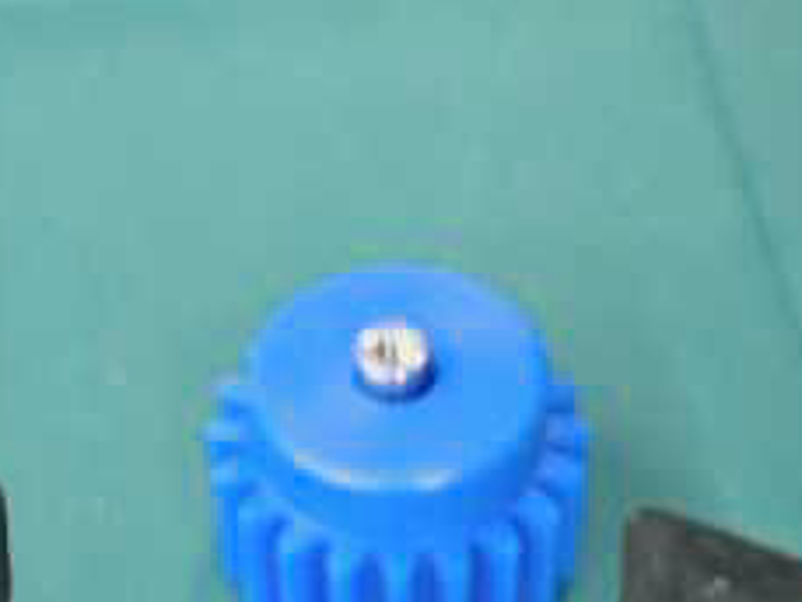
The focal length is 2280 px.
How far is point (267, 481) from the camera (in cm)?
37.5
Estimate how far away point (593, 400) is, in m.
0.424
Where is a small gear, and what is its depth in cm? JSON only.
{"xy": [393, 442], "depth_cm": 36.3}
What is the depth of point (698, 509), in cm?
40.8
